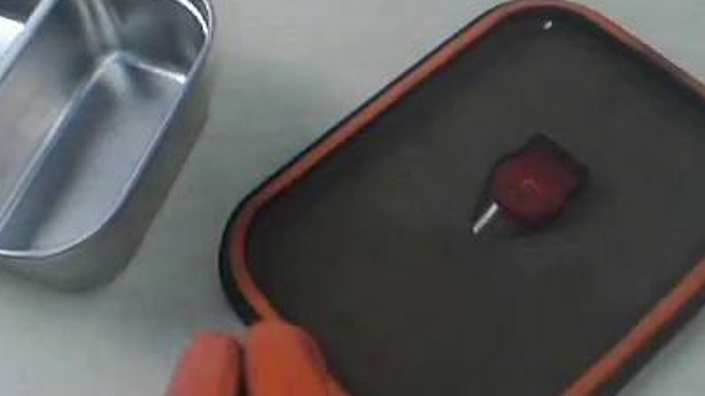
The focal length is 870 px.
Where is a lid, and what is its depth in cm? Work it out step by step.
Location: (485, 247)
Edges: (377, 96), (641, 363)
Size in pixels = √((641 - 377)² + (363 - 96)²) = 375 px
True size ≈ 15.3 cm
Depth = focal length × true size / size in pixels = 870 × 15.3 / 375 = 35.5 cm
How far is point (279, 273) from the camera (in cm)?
36.6
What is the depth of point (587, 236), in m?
0.360
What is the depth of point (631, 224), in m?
0.361
